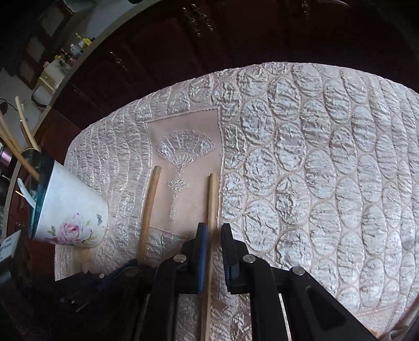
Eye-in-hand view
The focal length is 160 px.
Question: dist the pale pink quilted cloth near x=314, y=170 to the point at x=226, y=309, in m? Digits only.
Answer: 0.142

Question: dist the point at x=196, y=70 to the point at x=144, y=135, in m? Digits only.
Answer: 0.626

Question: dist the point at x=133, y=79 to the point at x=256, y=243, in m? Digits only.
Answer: 0.907

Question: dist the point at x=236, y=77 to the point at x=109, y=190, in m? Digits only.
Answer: 0.236

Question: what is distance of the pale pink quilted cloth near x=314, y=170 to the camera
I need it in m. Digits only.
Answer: 0.122

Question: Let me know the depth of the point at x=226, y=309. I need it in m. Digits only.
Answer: 0.107

